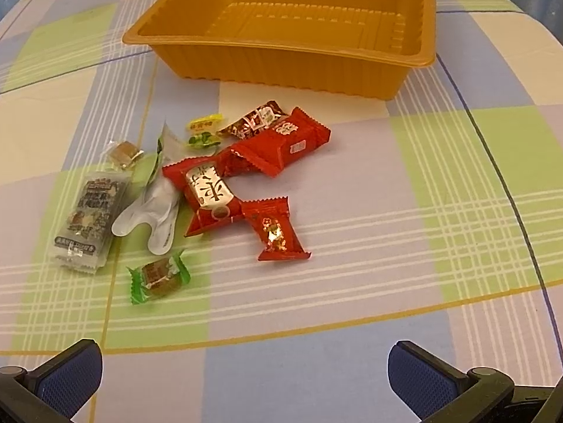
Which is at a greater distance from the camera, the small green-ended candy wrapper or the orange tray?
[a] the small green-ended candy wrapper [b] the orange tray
[b] the orange tray

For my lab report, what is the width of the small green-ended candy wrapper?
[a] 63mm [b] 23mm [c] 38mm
[b] 23mm

